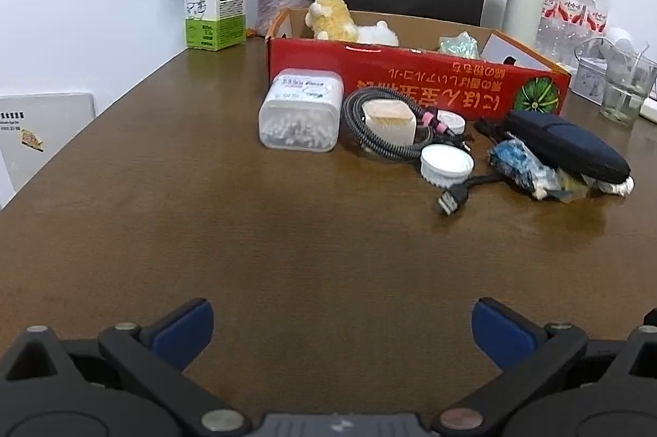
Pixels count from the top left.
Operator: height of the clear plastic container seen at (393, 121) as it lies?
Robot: ~3.3cm
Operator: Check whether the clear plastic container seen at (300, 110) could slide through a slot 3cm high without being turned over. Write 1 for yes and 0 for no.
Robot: 0
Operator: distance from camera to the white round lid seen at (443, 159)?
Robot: ~30.0cm
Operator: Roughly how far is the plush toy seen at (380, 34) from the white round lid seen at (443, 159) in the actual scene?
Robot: ~29.2cm
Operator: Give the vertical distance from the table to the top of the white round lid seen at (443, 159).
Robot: ~1.8cm
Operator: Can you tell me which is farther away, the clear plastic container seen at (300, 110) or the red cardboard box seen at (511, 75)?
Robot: the red cardboard box
